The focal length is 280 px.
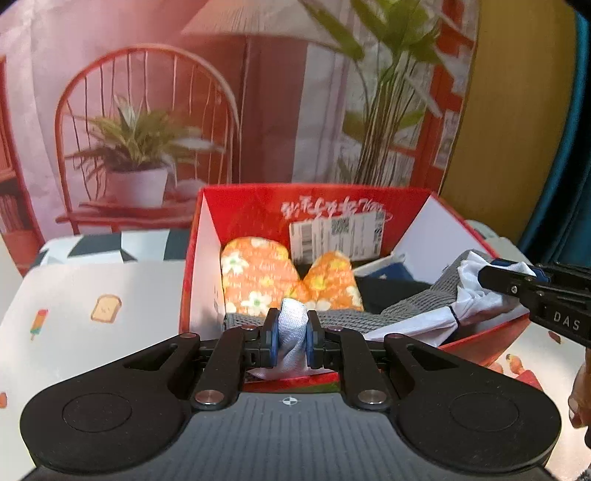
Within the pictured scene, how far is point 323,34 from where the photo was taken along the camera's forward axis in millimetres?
366

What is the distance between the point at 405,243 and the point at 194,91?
41.4 cm

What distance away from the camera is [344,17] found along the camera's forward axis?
34.8cm

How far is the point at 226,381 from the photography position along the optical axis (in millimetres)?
65

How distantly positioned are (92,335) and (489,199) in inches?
32.14

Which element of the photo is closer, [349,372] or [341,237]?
[349,372]

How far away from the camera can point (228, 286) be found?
10.27 inches

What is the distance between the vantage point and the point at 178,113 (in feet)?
1.350

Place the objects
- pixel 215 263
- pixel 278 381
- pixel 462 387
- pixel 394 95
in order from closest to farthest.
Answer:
pixel 462 387 < pixel 278 381 < pixel 215 263 < pixel 394 95

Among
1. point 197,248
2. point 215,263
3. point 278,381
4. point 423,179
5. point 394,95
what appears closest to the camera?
point 278,381

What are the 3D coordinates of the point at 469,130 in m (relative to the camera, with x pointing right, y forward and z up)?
(0.415, 0.503, 0.274)

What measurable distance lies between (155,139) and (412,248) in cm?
46.1

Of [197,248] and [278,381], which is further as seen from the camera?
[197,248]

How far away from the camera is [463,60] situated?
1.319ft

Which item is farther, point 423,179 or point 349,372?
point 423,179

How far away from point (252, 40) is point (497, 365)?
0.593 m

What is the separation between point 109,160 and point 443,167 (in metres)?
0.729

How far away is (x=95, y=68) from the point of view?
310 millimetres

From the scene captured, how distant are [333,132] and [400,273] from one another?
0.998ft

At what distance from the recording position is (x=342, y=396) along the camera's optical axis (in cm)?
6.0

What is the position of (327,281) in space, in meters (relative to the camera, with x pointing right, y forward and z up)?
(0.036, 0.275, -0.033)

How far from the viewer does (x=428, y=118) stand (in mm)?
490

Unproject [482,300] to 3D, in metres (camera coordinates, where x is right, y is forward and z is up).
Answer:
(0.144, 0.169, -0.039)
